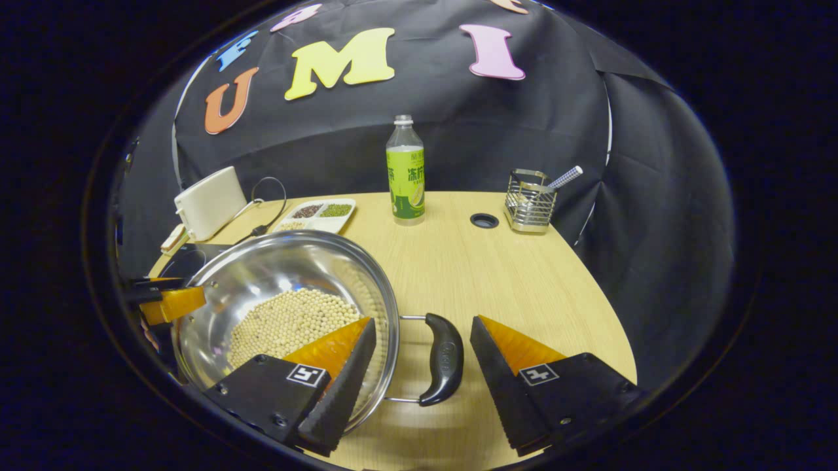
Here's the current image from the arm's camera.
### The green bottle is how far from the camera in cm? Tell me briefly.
Roughly 30.5 cm.

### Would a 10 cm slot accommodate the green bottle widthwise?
Yes

